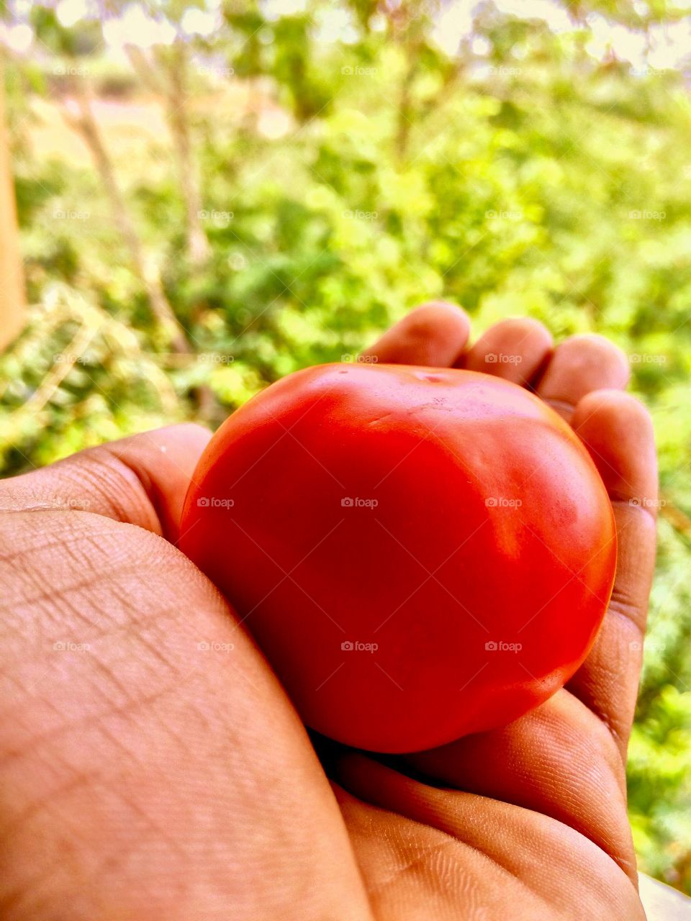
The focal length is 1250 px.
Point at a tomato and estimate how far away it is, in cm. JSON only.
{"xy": [405, 548], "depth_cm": 18.4}
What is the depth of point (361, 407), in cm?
19.3
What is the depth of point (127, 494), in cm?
22.6
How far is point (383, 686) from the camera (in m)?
0.188
